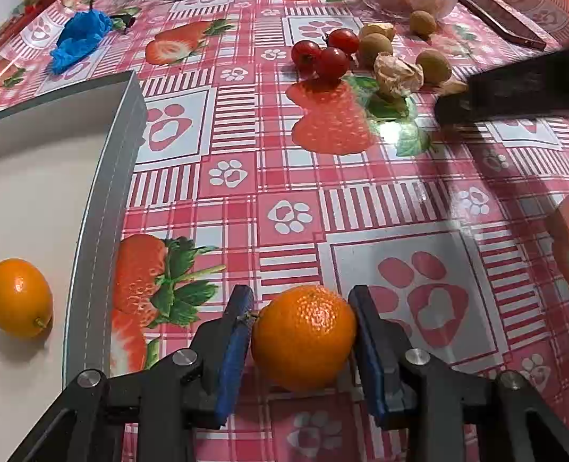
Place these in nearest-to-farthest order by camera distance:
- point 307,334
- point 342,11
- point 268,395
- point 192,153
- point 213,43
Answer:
1. point 307,334
2. point 268,395
3. point 192,153
4. point 213,43
5. point 342,11

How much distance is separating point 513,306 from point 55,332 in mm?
209

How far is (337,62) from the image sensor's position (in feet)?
0.63

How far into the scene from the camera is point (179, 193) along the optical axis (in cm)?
15.9

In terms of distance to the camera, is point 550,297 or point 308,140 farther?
point 308,140

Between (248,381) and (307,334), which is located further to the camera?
(248,381)

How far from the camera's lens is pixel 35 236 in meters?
0.14

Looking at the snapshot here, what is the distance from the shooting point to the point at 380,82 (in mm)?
182

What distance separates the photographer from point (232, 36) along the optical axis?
24.5 cm

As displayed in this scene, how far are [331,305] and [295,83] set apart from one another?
163 mm

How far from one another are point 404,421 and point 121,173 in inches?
6.20

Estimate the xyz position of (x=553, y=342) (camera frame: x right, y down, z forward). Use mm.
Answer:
(124, 54, 107)

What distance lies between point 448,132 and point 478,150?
0.02 m

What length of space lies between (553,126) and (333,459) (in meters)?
0.27

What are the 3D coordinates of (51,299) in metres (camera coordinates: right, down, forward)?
(-0.103, 0.032, 0.115)

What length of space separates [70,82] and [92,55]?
0.157 ft

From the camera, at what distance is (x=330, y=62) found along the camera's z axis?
0.19 metres

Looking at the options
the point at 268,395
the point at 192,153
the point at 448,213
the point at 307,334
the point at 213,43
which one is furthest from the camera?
the point at 213,43

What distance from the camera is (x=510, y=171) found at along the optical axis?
15.9 cm

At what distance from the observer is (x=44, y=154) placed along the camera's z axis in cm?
17.9

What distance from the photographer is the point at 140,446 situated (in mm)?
49

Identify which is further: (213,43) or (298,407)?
(213,43)

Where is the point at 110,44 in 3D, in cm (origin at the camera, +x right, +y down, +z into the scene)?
(-18.4, -19.0, 26.4)
